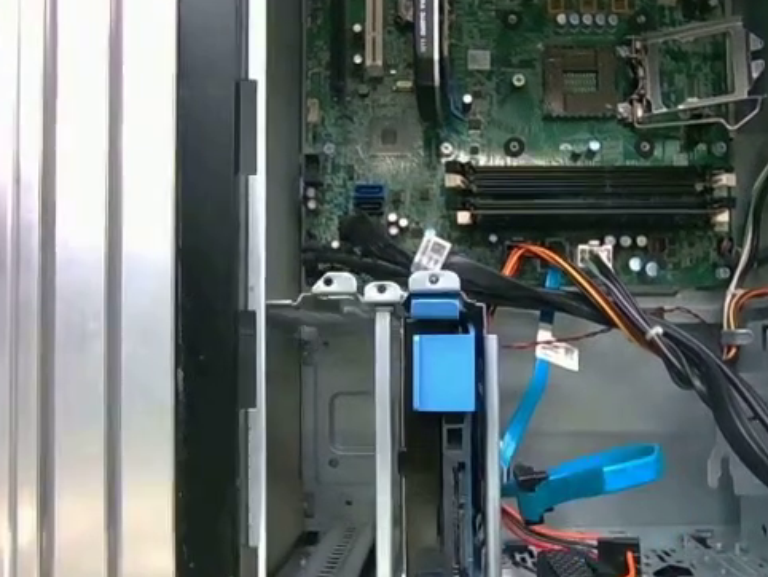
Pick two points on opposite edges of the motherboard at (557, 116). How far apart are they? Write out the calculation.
Physical span ~ 23.6 cm
Edge pixels: (306, 114), (729, 119)
Span in the image = sqrt((729 - 306)**2 + (119 - 114)**2) = 423 px
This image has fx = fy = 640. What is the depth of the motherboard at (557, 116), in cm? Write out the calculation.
Distance = focal length * physical span / span in the image = 640 * 23.6 / 423 = 35.7 cm
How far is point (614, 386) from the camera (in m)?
0.376
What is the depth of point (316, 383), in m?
0.369
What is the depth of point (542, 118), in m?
0.361
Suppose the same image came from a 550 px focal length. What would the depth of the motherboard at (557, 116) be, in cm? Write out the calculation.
Distance = focal length * physical span / span in the image = 550 * 23.6 / 423 = 30.7 cm
